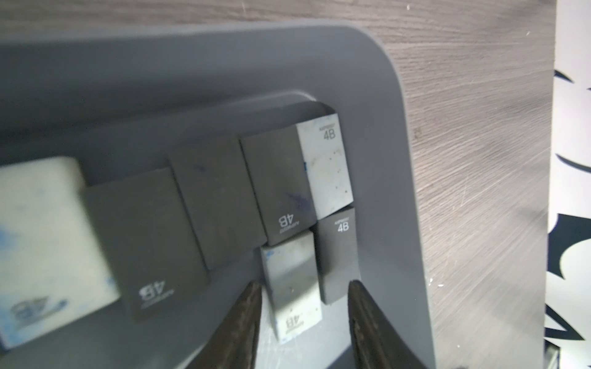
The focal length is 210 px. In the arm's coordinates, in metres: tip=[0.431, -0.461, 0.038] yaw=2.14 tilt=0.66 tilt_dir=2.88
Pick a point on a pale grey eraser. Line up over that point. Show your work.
Pale grey eraser: pixel (292, 287)
Going straight down, the gripper lands at: (301, 294)
Gap right in the image ≈ -0.006 m
Gap up in the image ≈ 0.007 m
Image right, in the arm's axes = (cos(yaw), sin(yaw)) = (cos(2.14), sin(2.14)) = (-0.539, 0.842)
Image up, in the arm's axes = (-sin(yaw), cos(yaw)) = (-0.842, -0.539)
Move = gap right * image right + gap up * image up = -0.006 * (-0.539, 0.842) + 0.007 * (-0.842, -0.539) = (-0.003, -0.009) m
New position = tip + move = (0.431, -0.461) + (-0.003, -0.009) = (0.428, -0.470) m
Distance to move = sqrt((-0.003)^2 + (-0.009)^2) = 0.009 m
Lined up before moving (within 0.02 m)? 0.009 < 0.02, so yes
